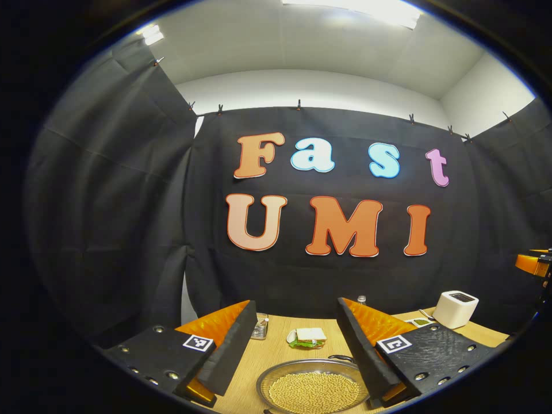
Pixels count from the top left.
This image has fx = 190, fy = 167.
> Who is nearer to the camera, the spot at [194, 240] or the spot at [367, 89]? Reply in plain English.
That would be the spot at [194, 240].
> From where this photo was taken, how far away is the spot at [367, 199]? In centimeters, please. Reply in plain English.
Roughly 78.2 cm.
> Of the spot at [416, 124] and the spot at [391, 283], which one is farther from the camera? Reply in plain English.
The spot at [416, 124] is further.
